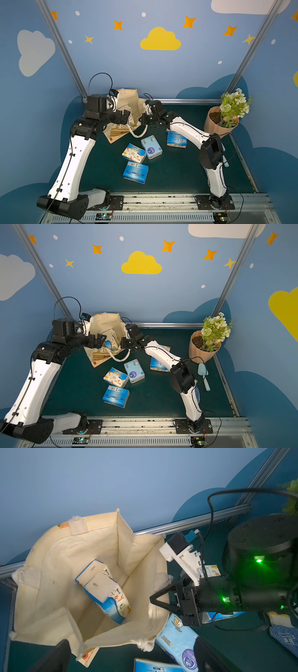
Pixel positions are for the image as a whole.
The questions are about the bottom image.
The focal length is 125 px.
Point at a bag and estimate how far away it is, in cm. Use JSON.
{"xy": [107, 595], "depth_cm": 31.4}
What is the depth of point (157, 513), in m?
0.56
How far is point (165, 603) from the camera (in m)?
0.25
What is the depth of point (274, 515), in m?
0.15
